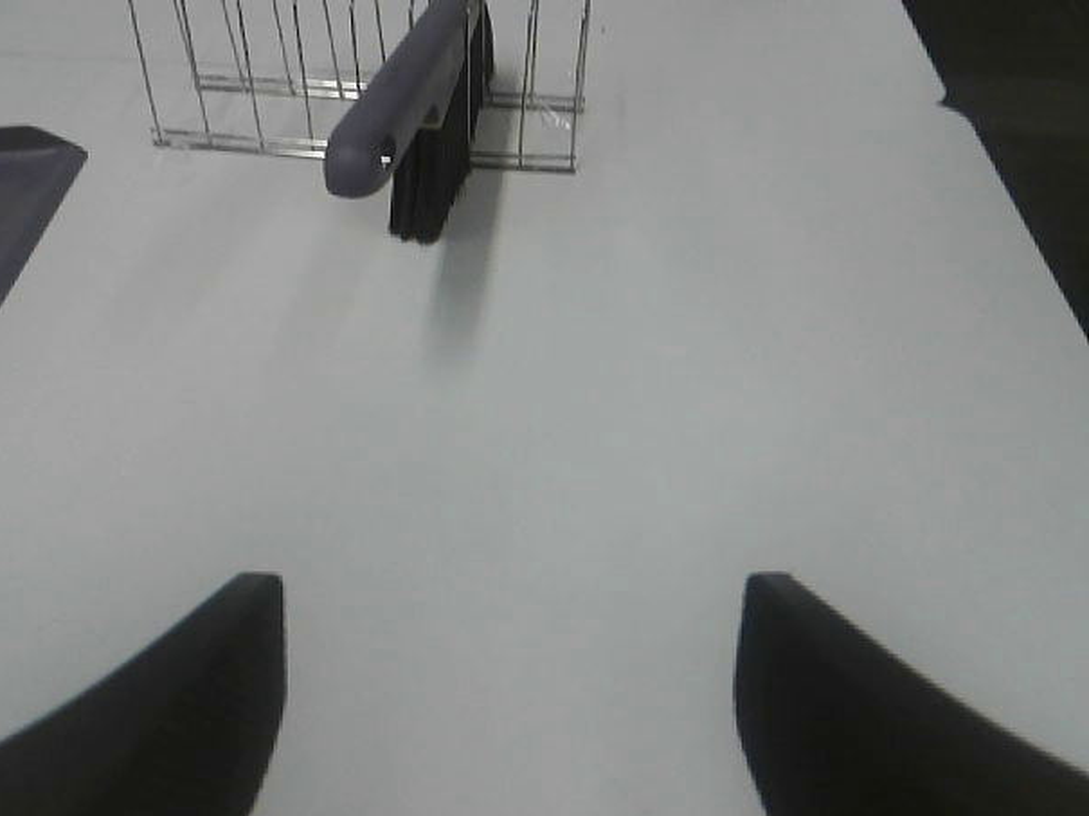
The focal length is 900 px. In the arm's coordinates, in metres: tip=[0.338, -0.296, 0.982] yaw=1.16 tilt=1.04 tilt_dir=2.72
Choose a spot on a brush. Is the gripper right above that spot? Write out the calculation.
Brush: pixel (413, 117)
Going straight down, the gripper lands: below the image
Gap right in the image ≈ -0.042 m
Gap up in the image ≈ 0.339 m
Image right, in the arm's axes = (cos(yaw), sin(yaw)) = (cos(1.16), sin(1.16)) = (0.399, 0.917)
Image up, in the arm's axes = (-sin(yaw), cos(yaw)) = (-0.917, 0.399)
Move = gap right * image right + gap up * image up = -0.042 * (0.399, 0.917) + 0.339 * (-0.917, 0.399) = (-0.328, 0.097) m
Target = tip + move = (0.338, -0.296) + (-0.328, 0.097) = (0.010, -0.199) m
Distance to move = sqrt((-0.328)^2 + 0.097^2) = 0.342 m
Lined up (within 0.02 m)? 0.342 >= 0.02, so no
